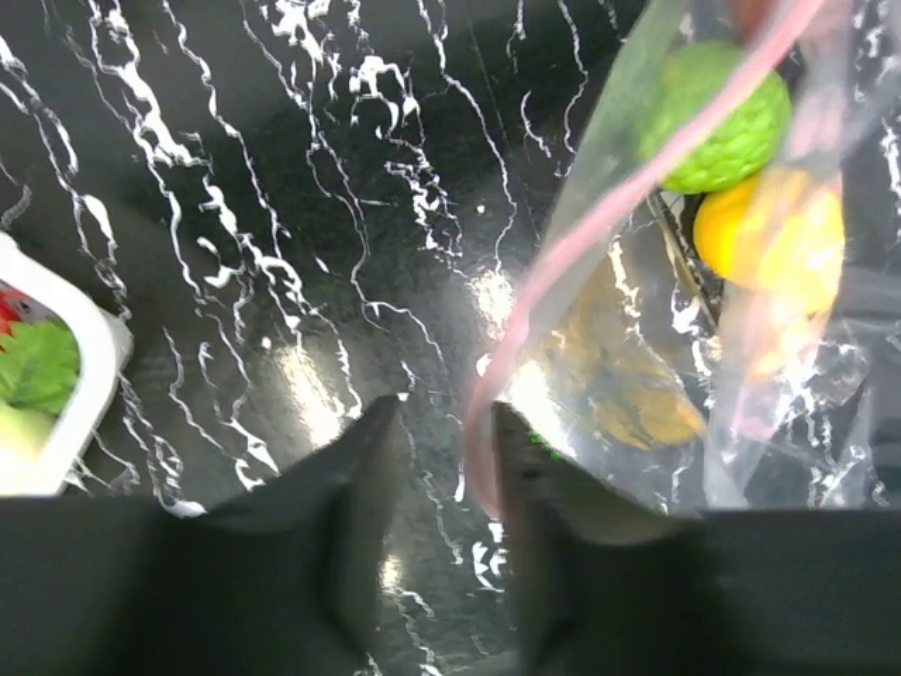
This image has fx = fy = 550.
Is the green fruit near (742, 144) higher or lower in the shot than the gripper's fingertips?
In the shot, the green fruit near (742, 144) appears higher than the gripper's fingertips.
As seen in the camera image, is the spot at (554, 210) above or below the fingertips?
In the camera image, the spot at (554, 210) is above the fingertips.
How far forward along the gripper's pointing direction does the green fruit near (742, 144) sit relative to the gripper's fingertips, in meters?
Around 0.164 m forward.
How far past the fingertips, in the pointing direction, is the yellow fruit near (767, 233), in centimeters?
Estimated 15.4 cm.
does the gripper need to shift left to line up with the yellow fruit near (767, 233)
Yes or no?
no
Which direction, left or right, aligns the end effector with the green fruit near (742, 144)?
Easy: right.
